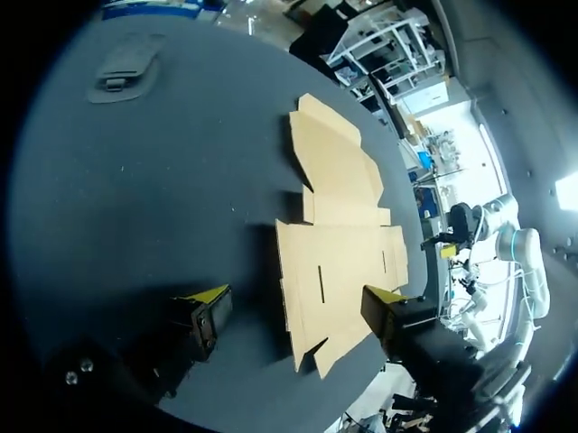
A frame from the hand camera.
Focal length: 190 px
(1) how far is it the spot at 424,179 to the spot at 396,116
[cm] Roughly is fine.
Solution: Best guess: 312 cm.
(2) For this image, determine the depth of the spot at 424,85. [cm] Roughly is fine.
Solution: The spot at 424,85 sits about 223 cm away.
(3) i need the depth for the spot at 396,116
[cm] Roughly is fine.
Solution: 114 cm.
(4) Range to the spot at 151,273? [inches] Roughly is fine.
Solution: It's about 4 in away.
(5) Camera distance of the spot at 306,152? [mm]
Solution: Estimated at 236 mm.
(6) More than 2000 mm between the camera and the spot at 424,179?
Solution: yep
